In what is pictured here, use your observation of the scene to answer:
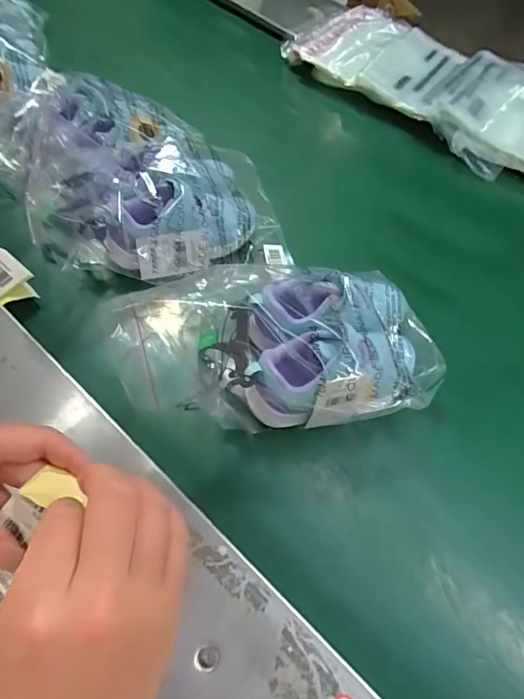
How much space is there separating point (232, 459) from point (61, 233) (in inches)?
12.68

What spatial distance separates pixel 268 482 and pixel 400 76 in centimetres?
78.7

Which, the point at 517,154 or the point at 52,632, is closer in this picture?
the point at 52,632

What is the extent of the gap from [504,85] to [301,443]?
2.438ft

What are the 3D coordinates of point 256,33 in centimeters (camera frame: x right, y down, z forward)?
(-1.1, -64.7, 95.7)

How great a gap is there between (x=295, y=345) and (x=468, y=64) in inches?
27.46

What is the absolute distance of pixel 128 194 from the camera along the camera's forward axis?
0.52 meters

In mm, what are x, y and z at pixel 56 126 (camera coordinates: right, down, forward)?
(-238, -258, 545)

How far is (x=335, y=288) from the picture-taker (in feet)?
1.53

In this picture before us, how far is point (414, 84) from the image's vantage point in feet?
2.65

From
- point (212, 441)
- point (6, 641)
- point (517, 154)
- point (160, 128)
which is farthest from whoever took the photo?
point (517, 154)

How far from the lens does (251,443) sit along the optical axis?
1.434 ft

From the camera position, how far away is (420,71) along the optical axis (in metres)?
0.87

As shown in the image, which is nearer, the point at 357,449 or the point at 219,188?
the point at 357,449

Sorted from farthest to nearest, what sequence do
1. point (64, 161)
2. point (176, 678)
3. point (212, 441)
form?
point (64, 161) → point (212, 441) → point (176, 678)

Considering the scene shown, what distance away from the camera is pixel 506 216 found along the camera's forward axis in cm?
68.7

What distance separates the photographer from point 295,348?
0.42 meters

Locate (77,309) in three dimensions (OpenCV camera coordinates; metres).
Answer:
(-0.197, -0.043, 0.503)

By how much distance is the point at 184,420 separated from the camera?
44.1cm

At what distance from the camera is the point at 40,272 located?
1.726ft

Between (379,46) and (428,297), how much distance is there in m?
0.52

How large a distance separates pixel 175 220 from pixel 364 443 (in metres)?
0.31

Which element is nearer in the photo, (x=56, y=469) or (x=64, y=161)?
(x=56, y=469)
